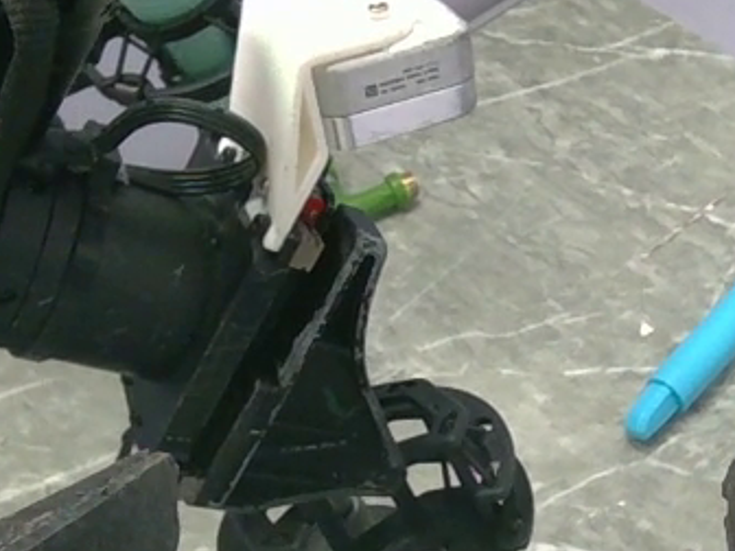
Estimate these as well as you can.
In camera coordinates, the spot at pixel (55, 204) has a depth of 0.246m.
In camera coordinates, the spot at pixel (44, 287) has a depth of 0.246m.
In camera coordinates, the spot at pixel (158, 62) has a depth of 0.440m.
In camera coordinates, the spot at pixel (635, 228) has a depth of 0.711m.
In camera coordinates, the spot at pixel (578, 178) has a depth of 0.749m.
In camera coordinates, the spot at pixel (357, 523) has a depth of 0.330m.
